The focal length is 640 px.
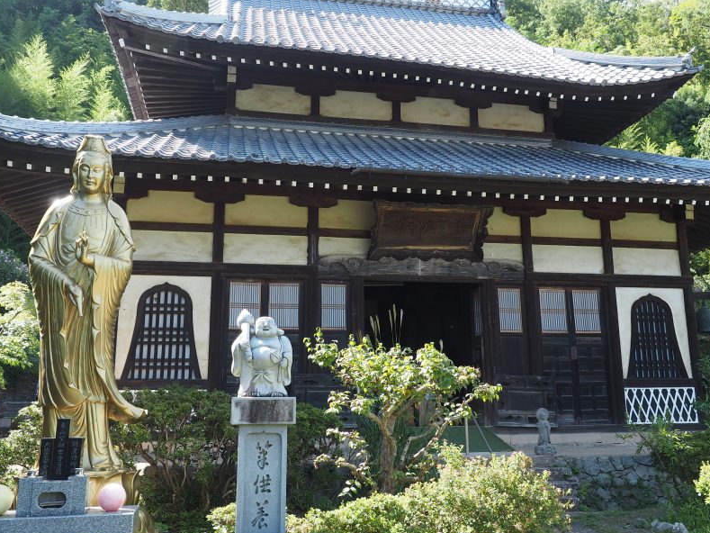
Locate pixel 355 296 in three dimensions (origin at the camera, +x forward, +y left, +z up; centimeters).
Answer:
(1066, -2, -50)

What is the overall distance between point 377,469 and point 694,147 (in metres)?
25.7

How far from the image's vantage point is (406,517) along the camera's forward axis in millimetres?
5981

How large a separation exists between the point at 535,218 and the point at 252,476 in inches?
293

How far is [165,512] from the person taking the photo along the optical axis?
7.77 m

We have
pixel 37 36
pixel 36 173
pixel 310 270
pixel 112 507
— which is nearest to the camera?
pixel 112 507

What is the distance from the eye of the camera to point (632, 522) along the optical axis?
863 cm

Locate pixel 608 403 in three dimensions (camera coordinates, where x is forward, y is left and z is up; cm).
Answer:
(1113, -441, -238)

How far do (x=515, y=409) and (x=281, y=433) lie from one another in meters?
5.71

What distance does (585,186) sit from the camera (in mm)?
10197

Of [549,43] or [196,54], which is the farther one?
[549,43]

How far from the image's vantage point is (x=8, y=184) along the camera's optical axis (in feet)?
32.2

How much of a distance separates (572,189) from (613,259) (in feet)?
7.16

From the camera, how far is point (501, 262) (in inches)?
442

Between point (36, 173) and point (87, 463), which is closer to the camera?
point (87, 463)

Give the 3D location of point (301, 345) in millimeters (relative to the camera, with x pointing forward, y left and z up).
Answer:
(10343, 866, -1263)

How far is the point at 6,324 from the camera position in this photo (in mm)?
9026

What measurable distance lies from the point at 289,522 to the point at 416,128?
8.31 metres

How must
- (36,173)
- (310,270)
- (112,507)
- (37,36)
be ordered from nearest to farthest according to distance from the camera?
1. (112,507)
2. (36,173)
3. (310,270)
4. (37,36)

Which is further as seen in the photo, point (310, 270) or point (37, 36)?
point (37, 36)

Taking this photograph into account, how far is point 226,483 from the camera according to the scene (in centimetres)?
802

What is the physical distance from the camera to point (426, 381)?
7116 mm

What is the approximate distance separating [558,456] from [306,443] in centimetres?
418
